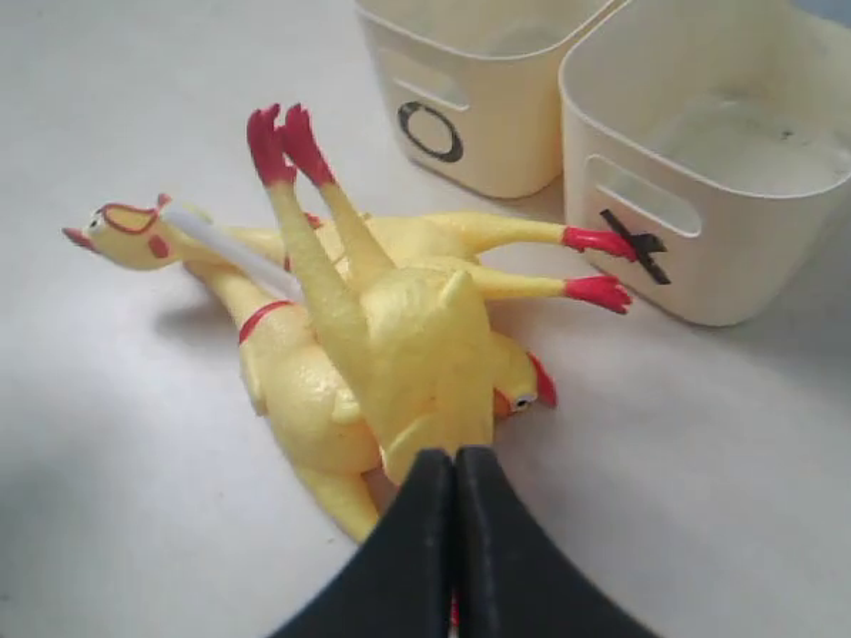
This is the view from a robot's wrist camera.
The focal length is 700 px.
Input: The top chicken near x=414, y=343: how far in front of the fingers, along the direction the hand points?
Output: 0.210 m
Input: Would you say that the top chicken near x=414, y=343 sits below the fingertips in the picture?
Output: no
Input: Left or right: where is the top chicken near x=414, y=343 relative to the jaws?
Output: left
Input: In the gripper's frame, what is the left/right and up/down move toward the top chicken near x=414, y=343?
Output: 0.016 m left, then 0.060 m down
